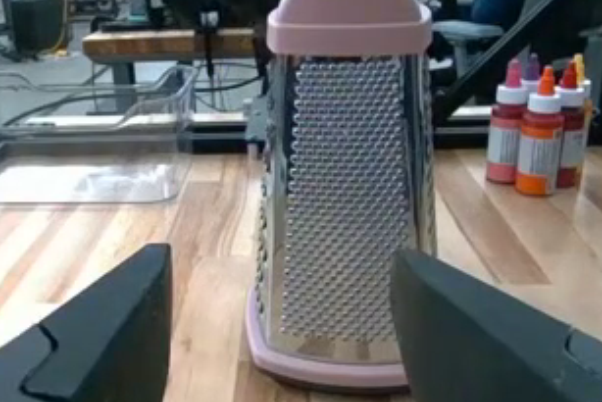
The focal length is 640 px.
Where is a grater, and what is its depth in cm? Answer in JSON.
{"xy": [342, 134], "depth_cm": 31.9}
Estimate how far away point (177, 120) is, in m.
0.65
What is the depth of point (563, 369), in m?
0.07
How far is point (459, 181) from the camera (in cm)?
64.9
